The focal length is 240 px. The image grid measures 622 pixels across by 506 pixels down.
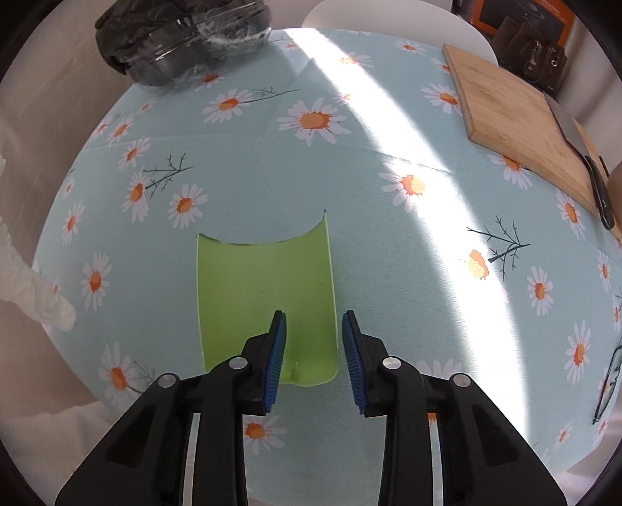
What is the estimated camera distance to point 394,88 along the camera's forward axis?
19.8 centimetres

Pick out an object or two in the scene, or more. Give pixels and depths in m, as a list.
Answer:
- curled green scrap (264,295): 0.144 m

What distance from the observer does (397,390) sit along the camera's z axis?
6.5 cm

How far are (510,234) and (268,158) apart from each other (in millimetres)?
208

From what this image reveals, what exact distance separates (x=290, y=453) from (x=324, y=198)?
0.17 metres

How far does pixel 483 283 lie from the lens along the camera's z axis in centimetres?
13.5

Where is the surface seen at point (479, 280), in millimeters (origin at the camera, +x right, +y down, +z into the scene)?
(118, 15, 136)

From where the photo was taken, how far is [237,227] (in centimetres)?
16.2

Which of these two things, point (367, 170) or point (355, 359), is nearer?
point (355, 359)

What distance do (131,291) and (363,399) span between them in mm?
188

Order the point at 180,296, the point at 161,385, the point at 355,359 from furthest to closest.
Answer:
the point at 180,296, the point at 355,359, the point at 161,385

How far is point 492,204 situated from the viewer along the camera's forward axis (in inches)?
5.93

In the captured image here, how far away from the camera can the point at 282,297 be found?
142 millimetres

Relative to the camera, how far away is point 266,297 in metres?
0.14

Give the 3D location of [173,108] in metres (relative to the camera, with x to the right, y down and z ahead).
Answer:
(-0.175, -0.193, 0.226)

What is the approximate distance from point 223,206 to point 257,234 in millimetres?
38

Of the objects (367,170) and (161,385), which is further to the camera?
(367,170)

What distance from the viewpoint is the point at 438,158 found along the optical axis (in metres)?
0.17
